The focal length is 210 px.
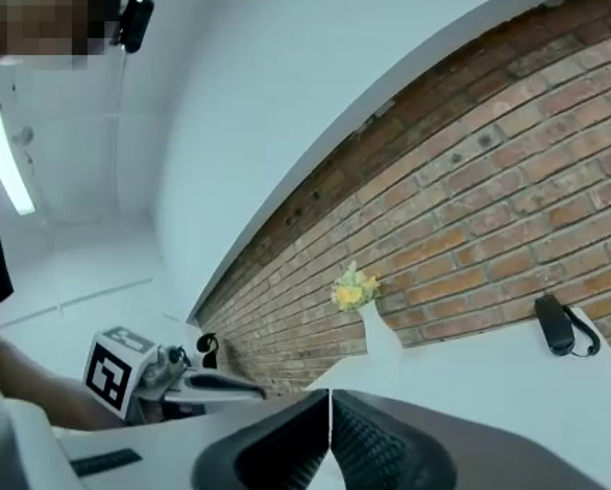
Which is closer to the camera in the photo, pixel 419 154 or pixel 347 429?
pixel 347 429

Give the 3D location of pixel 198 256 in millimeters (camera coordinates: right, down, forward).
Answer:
(-744, 63, 1433)

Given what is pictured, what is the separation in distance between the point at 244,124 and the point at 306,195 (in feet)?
1.27

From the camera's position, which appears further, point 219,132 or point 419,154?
point 219,132

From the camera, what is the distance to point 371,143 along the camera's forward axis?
0.59m

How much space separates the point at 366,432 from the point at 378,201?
0.61m

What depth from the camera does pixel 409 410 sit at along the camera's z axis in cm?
6.7

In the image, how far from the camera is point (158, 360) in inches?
7.85

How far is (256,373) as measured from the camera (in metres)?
1.44

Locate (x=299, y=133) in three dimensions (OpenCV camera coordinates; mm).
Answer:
(-22, -330, 614)

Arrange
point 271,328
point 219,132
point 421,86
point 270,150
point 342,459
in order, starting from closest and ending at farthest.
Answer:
point 342,459 → point 421,86 → point 270,150 → point 219,132 → point 271,328

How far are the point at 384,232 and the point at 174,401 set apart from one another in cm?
60.3

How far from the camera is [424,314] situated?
0.53 m

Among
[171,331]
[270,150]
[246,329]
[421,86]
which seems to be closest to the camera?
[421,86]

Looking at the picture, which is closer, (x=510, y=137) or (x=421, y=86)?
(x=510, y=137)

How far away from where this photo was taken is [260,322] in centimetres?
122.0

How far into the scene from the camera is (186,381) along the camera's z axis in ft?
0.67

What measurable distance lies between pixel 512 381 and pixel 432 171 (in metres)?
0.50

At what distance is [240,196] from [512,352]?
1012 millimetres

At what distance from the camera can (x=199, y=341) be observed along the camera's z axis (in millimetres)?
1526

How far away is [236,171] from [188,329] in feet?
7.34

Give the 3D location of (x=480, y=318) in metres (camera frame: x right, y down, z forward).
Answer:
(0.445, 0.176, 0.414)

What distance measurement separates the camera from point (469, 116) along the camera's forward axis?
1.297ft
